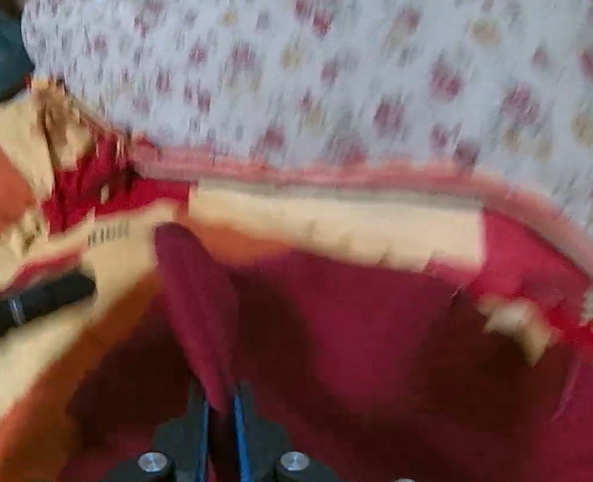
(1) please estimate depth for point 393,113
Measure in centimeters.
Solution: Point 393,113 sits about 27.5 cm away.
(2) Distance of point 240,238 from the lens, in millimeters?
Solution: 296 mm.
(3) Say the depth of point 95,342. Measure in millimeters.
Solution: The camera is 211 mm from point 95,342.
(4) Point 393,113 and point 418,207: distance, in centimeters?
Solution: approx 7.7 cm
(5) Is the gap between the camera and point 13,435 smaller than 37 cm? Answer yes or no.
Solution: yes
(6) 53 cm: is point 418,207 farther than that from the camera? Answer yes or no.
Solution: no
